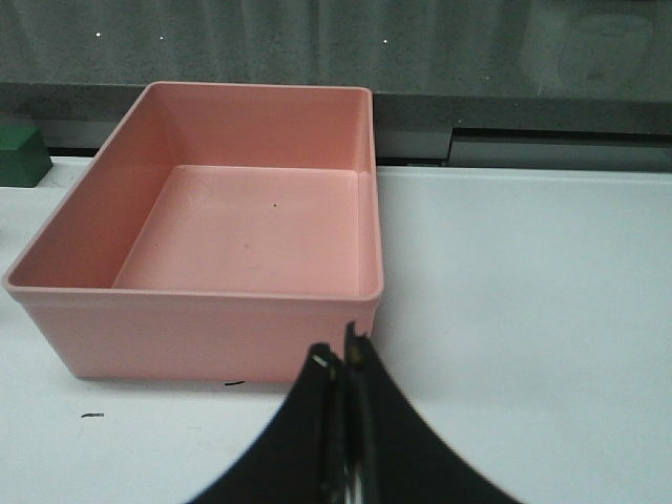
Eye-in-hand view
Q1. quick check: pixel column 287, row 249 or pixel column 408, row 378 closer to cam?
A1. pixel column 408, row 378

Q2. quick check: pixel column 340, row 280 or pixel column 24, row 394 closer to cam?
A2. pixel column 24, row 394

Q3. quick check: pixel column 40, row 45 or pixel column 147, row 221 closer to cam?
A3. pixel column 147, row 221

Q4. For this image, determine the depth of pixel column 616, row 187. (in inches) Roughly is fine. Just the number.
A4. 24

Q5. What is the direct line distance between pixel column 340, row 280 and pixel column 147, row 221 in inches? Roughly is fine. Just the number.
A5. 8

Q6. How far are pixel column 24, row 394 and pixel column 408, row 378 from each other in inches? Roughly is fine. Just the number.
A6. 11

